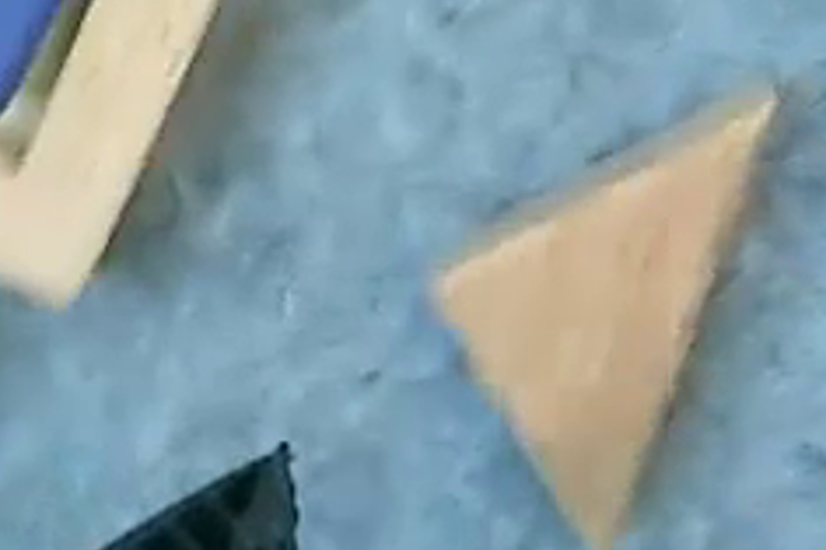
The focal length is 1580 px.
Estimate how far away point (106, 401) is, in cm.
15.6
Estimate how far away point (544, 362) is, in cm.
14.3
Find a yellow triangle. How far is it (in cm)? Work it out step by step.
Position in the image: (579, 303)
Edges: (479, 245), (695, 325)
Size in pixels = √((695 − 479)² + (325 − 245)²) = 230 px
Actual size ≈ 2.1 cm
Depth = focal length × actual size / size in pixels = 1580 × 2.1 / 230 = 14.4 cm
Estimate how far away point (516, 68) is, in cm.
14.2
